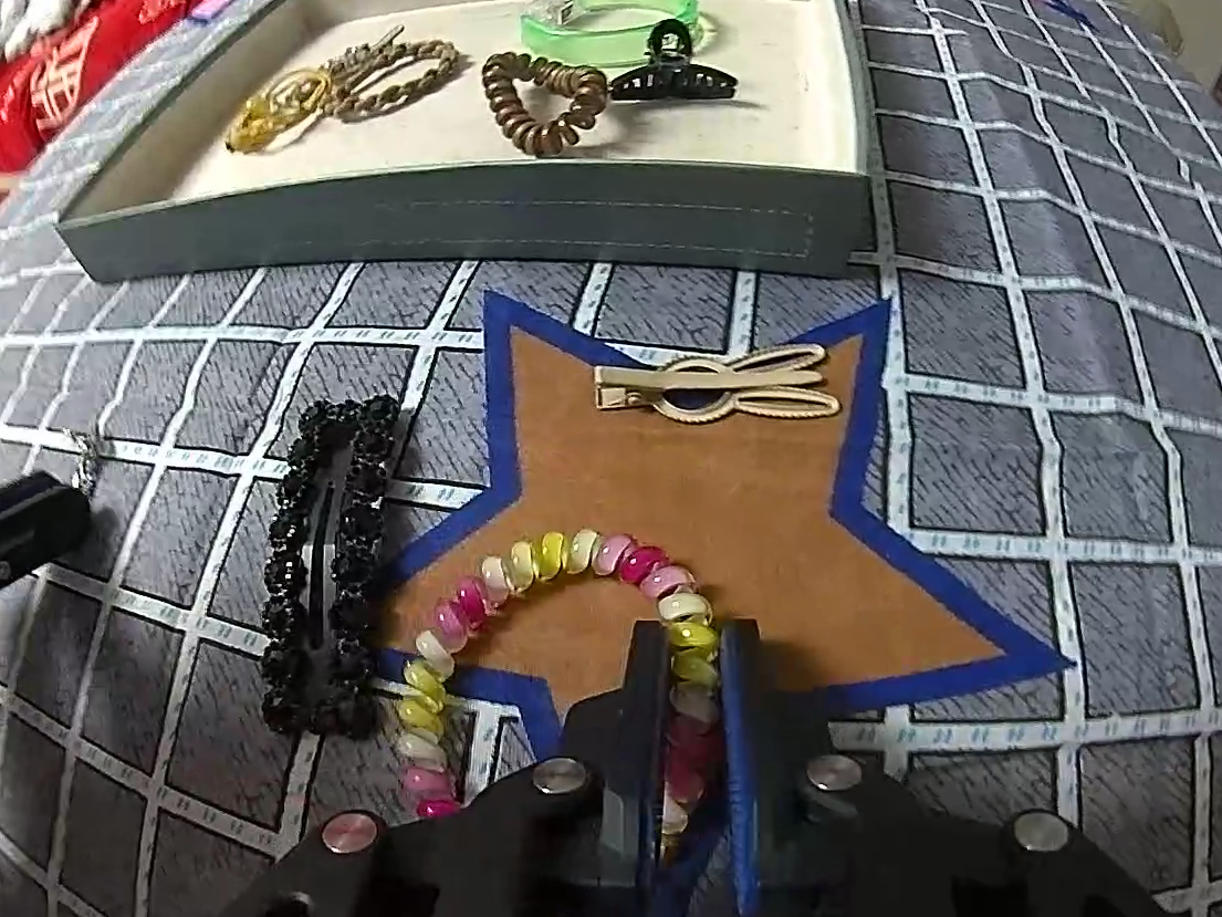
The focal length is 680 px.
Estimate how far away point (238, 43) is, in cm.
23.6
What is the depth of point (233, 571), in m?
0.136
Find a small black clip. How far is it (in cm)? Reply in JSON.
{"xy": [666, 74], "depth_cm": 20.7}
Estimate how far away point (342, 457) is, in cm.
14.5
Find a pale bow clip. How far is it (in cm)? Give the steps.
Pixel: (764, 384)
Edges: (596, 391), (823, 380)
Size in the image = √((823 − 596)² + (391 − 380)²) = 227 px
Physical size ≈ 5.4 cm
Depth = focal length × physical size ÷ size in the image = 680 × 5.4 ÷ 227 = 16.2 cm
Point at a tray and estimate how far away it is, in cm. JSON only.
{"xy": [759, 179], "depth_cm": 15.0}
